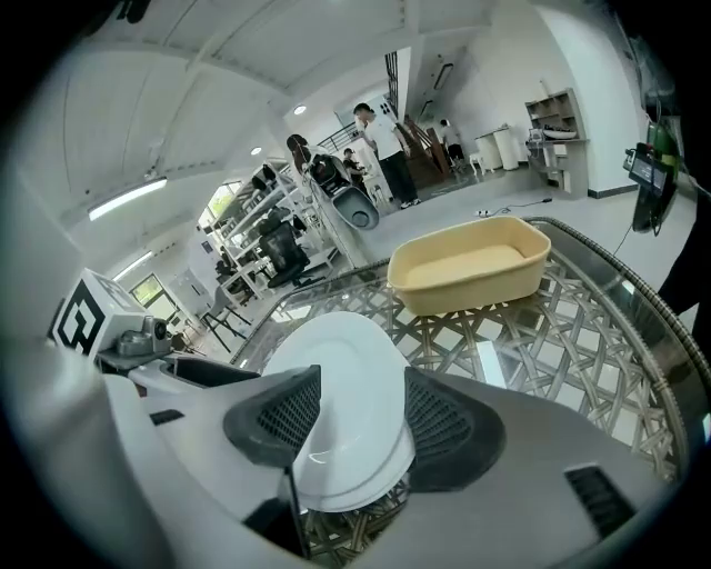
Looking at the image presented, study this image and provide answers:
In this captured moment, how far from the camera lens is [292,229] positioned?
208.9 centimetres

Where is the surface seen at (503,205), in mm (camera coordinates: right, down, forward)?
(1967, -1099, 1704)

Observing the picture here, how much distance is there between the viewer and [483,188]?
1977mm

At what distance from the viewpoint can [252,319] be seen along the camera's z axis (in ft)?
8.434

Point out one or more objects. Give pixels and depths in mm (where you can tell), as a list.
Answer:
- plate [349,389]
- tub [471,265]: 194 mm

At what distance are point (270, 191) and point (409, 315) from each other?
2.861 metres

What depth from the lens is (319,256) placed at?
106.04 inches

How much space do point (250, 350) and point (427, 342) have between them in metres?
0.350

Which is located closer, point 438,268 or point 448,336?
point 448,336

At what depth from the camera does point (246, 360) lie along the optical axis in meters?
0.290

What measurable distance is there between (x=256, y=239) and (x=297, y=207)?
3.739ft

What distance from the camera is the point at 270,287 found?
183.8 cm

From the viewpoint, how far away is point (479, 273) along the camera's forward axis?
116mm

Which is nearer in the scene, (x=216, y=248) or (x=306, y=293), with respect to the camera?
(x=306, y=293)

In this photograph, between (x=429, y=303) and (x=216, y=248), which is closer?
(x=429, y=303)

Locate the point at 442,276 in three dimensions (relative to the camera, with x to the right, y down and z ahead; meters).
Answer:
(0.112, -0.013, 0.208)

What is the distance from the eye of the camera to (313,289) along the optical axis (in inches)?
15.47

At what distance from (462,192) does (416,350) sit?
9.538 feet
